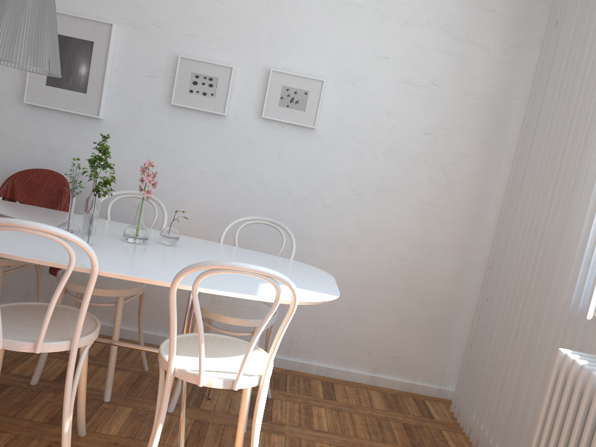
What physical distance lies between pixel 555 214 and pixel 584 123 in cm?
40

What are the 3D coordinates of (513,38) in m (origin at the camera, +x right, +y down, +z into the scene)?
(1.22, -1.10, 2.91)

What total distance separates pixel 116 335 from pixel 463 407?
188cm

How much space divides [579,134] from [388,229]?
3.75ft

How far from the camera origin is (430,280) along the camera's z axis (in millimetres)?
3091

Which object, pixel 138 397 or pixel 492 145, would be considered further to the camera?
pixel 492 145

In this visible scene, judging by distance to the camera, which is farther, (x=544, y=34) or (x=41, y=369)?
(x=544, y=34)

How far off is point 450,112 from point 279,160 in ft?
3.34

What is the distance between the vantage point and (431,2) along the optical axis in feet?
9.44

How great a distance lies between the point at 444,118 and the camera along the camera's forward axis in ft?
9.72

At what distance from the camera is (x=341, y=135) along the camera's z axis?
297 centimetres

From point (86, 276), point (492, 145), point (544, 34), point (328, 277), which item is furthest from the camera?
point (492, 145)

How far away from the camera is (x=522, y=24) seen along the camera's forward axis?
2898 millimetres

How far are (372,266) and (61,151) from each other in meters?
1.92

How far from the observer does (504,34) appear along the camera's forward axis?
9.53 ft

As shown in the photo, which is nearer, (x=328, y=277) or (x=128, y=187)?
(x=328, y=277)

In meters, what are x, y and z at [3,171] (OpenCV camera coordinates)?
(-1.70, -0.35, 2.98)

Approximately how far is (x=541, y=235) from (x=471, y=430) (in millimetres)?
1106

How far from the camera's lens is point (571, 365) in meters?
1.71

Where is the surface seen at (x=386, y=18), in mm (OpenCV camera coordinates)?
(493, -1194, 2886)

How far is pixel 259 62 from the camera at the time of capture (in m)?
2.91

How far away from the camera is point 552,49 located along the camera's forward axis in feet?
8.53

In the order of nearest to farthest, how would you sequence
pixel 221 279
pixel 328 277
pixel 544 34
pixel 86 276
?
pixel 221 279 → pixel 328 277 → pixel 86 276 → pixel 544 34
